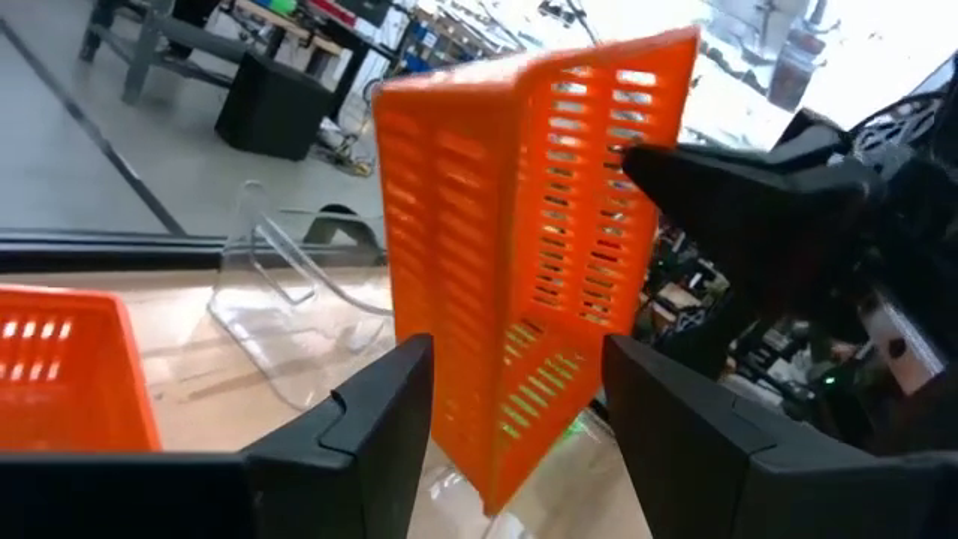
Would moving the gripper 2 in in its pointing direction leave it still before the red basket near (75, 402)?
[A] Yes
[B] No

[A] Yes

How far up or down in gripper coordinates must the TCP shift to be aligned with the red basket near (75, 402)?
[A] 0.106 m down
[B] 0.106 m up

[A] 0.106 m down

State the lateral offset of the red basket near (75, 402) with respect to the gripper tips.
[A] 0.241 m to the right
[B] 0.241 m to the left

[B] 0.241 m to the left

